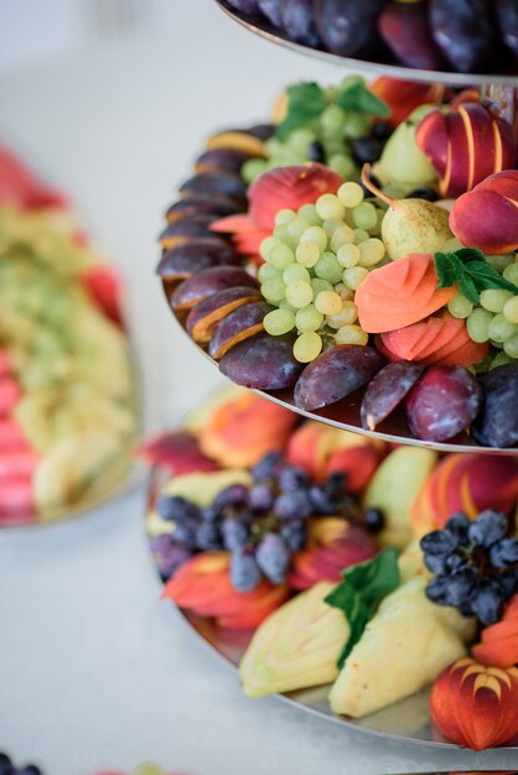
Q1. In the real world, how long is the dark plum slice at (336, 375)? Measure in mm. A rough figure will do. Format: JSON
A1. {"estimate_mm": 47}

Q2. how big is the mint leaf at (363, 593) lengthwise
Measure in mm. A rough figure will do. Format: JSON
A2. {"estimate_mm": 72}

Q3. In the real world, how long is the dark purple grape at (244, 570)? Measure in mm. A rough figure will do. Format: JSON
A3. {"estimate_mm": 26}

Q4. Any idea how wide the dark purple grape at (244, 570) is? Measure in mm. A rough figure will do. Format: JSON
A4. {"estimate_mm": 16}

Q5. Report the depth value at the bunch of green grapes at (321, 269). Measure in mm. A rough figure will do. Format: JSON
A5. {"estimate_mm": 759}

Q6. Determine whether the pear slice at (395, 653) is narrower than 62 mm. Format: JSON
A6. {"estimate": true}

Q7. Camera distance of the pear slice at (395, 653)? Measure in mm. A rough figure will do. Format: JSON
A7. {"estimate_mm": 799}

